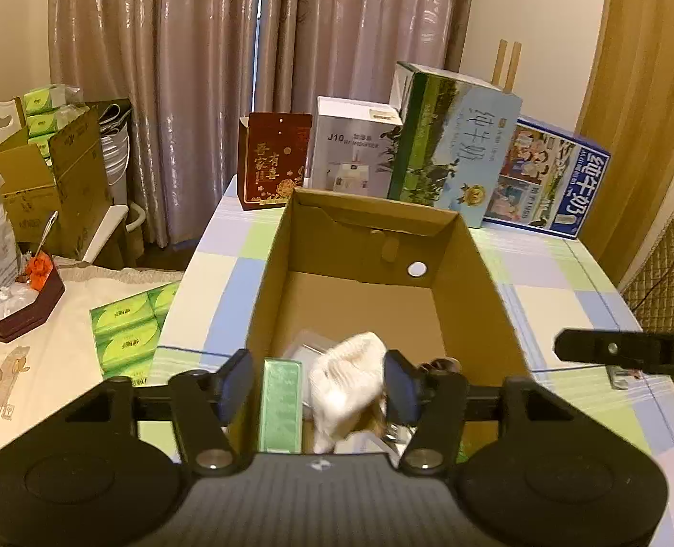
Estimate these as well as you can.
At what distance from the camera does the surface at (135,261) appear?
1531 millimeters
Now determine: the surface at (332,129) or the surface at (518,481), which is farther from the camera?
The surface at (332,129)
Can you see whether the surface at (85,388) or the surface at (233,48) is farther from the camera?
The surface at (233,48)
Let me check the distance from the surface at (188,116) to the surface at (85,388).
1215 millimeters
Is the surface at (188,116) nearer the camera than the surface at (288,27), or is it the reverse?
The surface at (288,27)
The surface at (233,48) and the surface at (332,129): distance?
1028 millimeters
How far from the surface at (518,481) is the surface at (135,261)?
1791 millimeters
